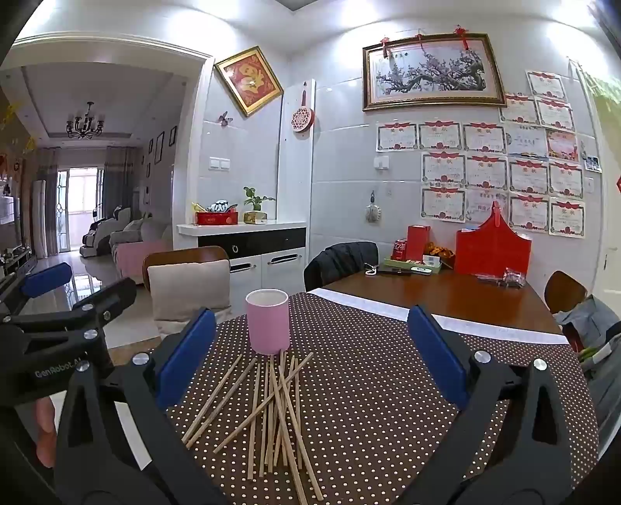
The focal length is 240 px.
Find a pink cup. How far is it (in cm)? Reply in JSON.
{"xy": [268, 320], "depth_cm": 40.2}
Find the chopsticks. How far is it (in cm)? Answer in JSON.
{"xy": [271, 404], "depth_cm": 27.2}
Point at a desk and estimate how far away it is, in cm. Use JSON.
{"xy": [388, 388], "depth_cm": 31.5}
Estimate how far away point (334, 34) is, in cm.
148.0
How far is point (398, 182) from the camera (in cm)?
136.8
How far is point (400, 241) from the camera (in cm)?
123.1
